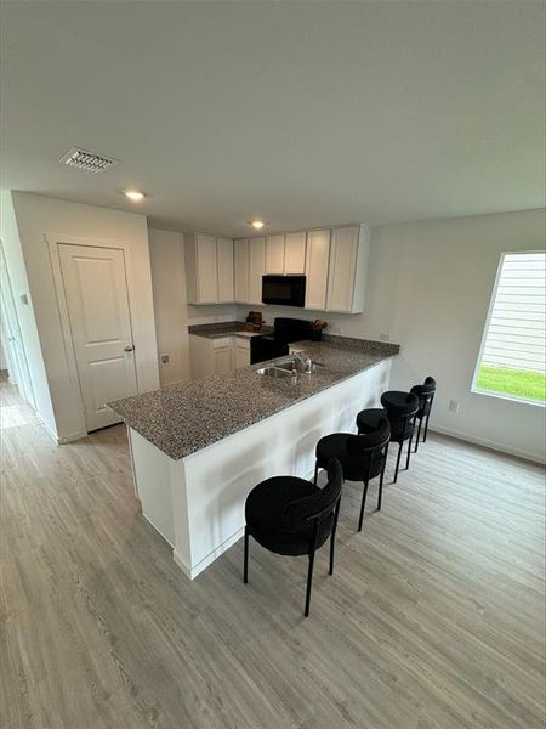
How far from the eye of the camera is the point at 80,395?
321 centimetres

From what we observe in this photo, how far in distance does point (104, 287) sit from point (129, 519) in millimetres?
2424

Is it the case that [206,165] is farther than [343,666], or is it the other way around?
[206,165]

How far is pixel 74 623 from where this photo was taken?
59.6 inches

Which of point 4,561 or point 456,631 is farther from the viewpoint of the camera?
point 4,561

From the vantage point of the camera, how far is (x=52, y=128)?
4.68 feet

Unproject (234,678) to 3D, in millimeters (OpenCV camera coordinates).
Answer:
(-176, 1443, 1321)

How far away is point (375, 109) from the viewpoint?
3.99 ft

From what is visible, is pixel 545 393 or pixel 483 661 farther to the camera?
pixel 545 393

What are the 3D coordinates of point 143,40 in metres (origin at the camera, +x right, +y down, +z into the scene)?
(-0.40, -1.00, 0.89)

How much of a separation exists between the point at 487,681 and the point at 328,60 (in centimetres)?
265

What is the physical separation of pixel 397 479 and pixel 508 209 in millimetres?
2768

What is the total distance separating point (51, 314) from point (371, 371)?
137 inches

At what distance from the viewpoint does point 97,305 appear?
126 inches

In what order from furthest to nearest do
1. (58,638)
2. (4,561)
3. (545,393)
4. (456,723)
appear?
1. (545,393)
2. (4,561)
3. (58,638)
4. (456,723)

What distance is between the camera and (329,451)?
2146 mm

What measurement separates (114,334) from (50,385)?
32.7 inches

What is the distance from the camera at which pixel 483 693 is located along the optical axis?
1.31 m

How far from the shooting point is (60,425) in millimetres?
3086

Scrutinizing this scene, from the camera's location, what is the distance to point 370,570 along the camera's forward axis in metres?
1.85

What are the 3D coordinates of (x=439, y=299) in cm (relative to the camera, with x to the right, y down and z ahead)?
(194, -75, 334)

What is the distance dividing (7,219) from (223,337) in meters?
2.84

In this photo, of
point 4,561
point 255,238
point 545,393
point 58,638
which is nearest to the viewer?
point 58,638
